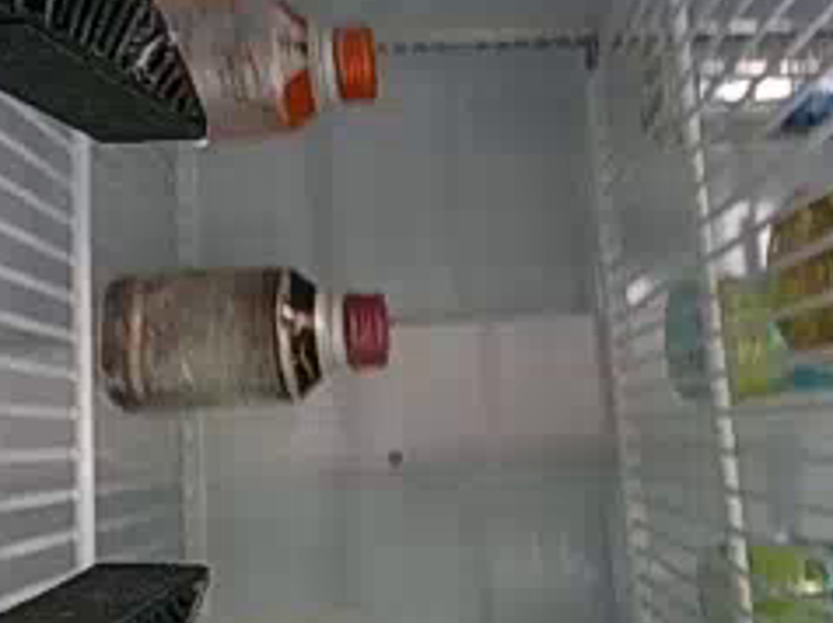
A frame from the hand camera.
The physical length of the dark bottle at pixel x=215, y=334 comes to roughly 5 in.
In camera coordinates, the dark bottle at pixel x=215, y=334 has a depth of 13 in.
